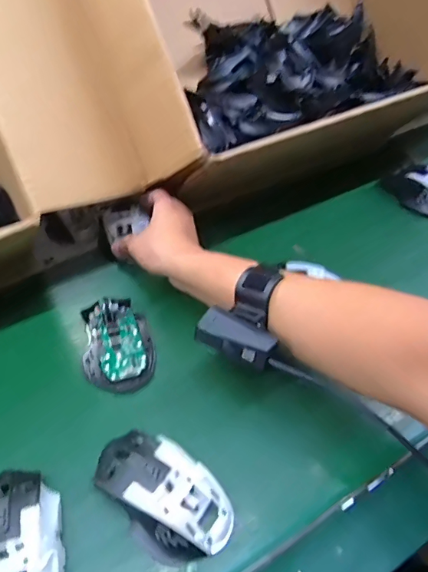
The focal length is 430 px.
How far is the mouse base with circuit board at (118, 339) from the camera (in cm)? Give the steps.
Edges: (120, 298), (120, 394)
Physical size ≈ 9.9 cm
Size in the image = 394 - 298 = 96 px
Distance from the camera = focal length × physical size / size in the image = 430 × 9.9 / 96 = 44.3 cm
